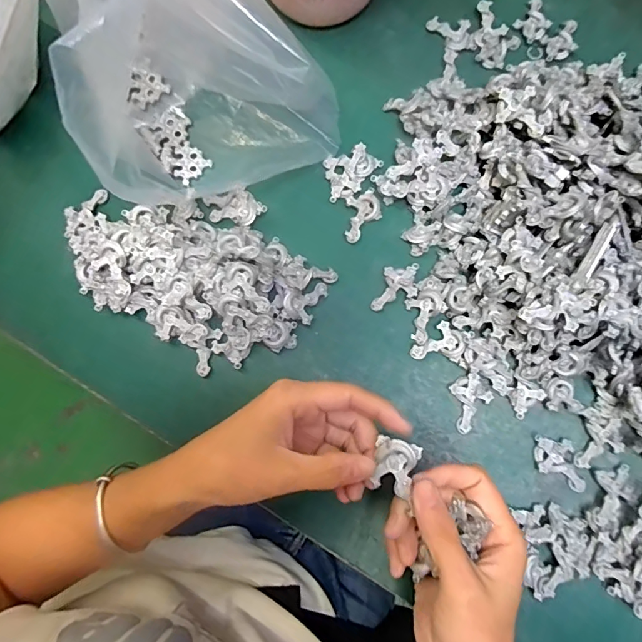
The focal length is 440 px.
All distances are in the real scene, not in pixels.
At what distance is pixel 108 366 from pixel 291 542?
0.801 feet

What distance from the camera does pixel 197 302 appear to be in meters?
0.354

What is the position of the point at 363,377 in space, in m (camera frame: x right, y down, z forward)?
(0.035, 0.046, 0.358)

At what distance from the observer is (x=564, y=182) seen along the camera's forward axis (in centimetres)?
33.8

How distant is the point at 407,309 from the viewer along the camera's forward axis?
0.367 metres

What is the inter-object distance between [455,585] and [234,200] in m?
0.322

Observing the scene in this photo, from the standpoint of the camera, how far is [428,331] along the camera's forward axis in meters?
0.361

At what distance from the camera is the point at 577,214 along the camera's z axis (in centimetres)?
31.9

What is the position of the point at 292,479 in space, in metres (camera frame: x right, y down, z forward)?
(-0.015, 0.083, 0.229)

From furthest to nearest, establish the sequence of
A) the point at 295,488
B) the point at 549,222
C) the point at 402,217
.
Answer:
1. the point at 402,217
2. the point at 549,222
3. the point at 295,488

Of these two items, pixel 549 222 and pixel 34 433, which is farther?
pixel 34 433

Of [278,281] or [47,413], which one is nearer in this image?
[278,281]

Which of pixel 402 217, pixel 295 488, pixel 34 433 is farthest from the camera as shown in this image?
pixel 34 433

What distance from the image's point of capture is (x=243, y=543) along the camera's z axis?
40.9cm

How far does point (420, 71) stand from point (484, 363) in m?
0.287

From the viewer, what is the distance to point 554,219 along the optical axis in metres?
0.334

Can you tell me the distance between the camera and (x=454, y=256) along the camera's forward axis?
37.1 centimetres

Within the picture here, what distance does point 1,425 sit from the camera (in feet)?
3.461

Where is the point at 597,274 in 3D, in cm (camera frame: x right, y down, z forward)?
(20.3, -3.4, 32.1)

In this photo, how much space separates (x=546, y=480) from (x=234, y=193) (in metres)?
0.348

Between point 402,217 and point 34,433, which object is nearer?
point 402,217

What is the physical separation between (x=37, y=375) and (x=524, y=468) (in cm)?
115.1

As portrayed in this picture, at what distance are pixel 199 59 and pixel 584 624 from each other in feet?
1.783
